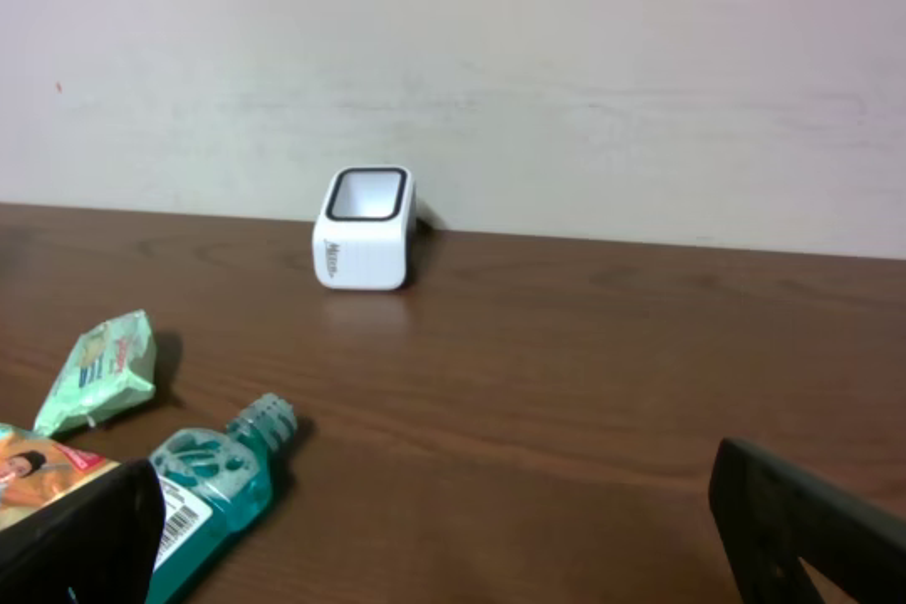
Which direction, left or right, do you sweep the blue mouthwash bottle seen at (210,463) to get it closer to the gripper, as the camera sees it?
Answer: Right.
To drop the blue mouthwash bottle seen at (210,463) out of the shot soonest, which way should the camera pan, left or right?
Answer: Right.
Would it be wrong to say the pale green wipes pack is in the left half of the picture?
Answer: No.
